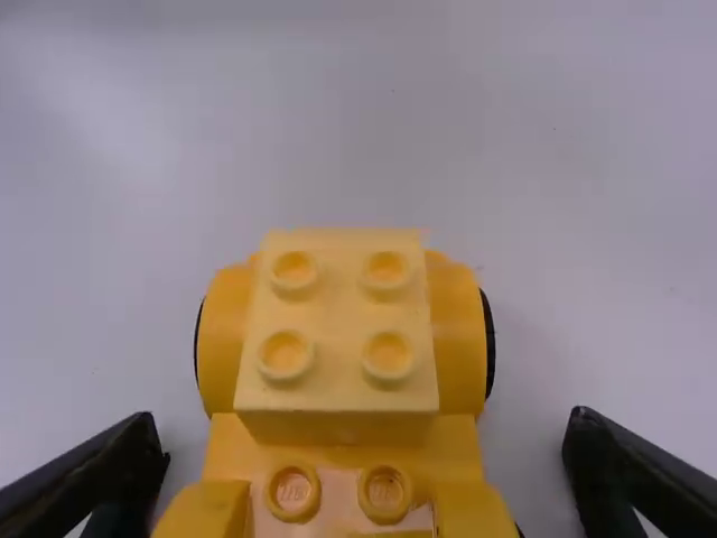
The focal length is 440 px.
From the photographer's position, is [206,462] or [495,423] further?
[495,423]

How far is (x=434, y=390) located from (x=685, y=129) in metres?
0.161

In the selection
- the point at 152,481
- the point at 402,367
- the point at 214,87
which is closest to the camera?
the point at 402,367

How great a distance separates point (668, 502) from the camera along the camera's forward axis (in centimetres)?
6.4

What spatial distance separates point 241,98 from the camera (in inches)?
7.17

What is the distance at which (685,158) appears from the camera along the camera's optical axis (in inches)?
6.02

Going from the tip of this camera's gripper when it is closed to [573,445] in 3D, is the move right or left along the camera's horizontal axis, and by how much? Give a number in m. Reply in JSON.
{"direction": "right", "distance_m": 0.044}

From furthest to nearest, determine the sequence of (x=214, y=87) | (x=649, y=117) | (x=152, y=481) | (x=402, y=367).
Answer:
(x=214, y=87) > (x=649, y=117) > (x=152, y=481) > (x=402, y=367)

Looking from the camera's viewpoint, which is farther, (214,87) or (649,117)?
(214,87)

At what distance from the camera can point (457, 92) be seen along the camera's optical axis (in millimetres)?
180

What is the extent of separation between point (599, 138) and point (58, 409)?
7.49 inches

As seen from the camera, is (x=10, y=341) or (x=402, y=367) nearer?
(x=402, y=367)

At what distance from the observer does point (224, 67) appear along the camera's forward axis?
196 millimetres

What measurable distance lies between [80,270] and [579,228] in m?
0.154

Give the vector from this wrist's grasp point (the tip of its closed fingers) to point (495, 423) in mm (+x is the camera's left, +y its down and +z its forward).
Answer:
(-31, 0, 7)

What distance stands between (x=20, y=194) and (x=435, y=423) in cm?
16.1

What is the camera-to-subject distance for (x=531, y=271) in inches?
4.99

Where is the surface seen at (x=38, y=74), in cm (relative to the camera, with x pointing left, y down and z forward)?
(14.6, -9.1, 19.8)

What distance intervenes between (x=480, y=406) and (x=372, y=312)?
0.093 feet

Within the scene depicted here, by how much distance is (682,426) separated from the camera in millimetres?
101

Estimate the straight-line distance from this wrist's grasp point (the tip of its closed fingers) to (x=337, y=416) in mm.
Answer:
30

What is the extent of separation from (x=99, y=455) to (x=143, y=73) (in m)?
0.180

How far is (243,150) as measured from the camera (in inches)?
6.39

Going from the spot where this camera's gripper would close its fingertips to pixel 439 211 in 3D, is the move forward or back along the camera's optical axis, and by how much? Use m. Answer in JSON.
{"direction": "forward", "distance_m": 0.047}

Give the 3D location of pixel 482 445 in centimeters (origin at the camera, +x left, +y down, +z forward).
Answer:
(-2.8, 3.9, 10.0)

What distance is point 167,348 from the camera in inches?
4.57

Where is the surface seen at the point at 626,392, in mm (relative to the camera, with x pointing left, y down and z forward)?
(-65, 29, 105)
